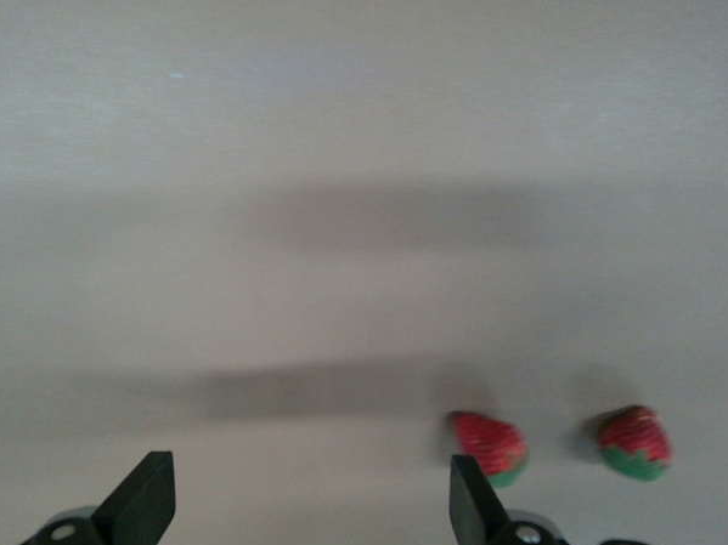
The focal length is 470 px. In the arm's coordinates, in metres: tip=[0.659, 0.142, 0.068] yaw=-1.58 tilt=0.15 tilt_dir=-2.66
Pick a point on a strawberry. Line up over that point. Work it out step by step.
Strawberry: pixel (635, 448)
Going straight down, the gripper lands at: (314, 380)
Gap right in the image ≈ 0.157 m
Gap up in the image ≈ -0.035 m
Image right, in the arm's axes = (cos(yaw), sin(yaw)) = (cos(-1.58), sin(-1.58)) = (-0.009, -1.000)
Image up, in the arm's axes = (-sin(yaw), cos(yaw)) = (1.000, -0.009)
Move = gap right × image right + gap up × image up = 0.157 × (-0.009, -1.000) + (-0.035) × (1.000, -0.009) = (-0.036, -0.157) m
New position = tip + move = (0.659, 0.142) + (-0.036, -0.157) = (0.623, -0.015) m
Distance to move = √((-0.036)² + (-0.157)²) = 0.161 m
Lined up before the move (within 0.02 m)? 0.161 ≥ 0.02, so no
